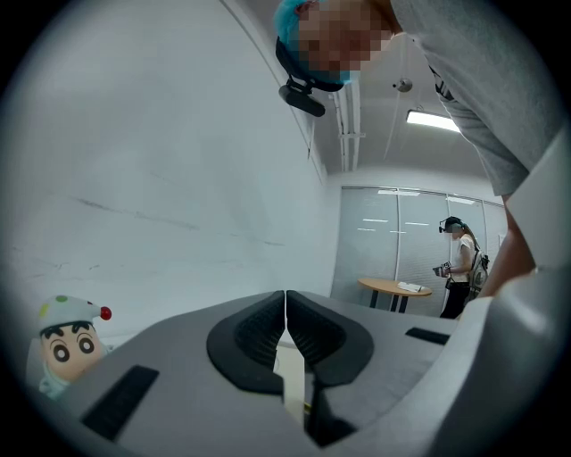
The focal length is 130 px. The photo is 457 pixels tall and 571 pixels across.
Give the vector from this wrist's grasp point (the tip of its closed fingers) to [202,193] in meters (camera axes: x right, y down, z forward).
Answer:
(-0.276, -0.166, 0.284)

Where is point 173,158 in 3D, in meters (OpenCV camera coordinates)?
(-0.311, -0.193, 0.287)

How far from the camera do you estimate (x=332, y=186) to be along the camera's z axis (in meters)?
2.452

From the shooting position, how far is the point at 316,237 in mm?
1822

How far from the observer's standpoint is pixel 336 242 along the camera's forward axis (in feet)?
7.300

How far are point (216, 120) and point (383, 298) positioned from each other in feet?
9.235

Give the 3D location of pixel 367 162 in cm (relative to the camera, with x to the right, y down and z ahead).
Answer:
(162.8, -128.6, 227.9)

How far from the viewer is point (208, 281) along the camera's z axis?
43.0cm

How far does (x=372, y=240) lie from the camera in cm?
202.1

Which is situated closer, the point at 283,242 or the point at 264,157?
the point at 264,157

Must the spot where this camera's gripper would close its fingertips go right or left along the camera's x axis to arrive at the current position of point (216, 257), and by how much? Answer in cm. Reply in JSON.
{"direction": "left", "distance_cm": 26.2}

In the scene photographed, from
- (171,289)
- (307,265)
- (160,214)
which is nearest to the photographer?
(160,214)

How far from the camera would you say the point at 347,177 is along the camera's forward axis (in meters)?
2.381

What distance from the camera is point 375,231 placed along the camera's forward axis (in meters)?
2.030

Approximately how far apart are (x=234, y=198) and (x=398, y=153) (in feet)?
10.592

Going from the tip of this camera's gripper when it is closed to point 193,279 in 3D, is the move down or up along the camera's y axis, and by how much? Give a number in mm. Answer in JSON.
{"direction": "down", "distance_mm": 118}

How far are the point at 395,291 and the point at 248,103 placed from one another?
1948mm

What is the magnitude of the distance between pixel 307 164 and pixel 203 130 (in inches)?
46.01

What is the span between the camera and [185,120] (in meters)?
0.283

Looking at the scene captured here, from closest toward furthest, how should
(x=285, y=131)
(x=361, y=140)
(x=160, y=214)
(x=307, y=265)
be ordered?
(x=160, y=214) → (x=285, y=131) → (x=307, y=265) → (x=361, y=140)

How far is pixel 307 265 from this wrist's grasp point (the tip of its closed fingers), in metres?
1.513

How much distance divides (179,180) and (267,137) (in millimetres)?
553

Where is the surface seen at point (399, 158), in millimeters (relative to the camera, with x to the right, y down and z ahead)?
(2272, -1379, 2025)

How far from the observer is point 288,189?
0.973 meters

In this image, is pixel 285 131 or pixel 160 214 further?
pixel 285 131

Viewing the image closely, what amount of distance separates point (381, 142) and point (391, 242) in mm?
2099
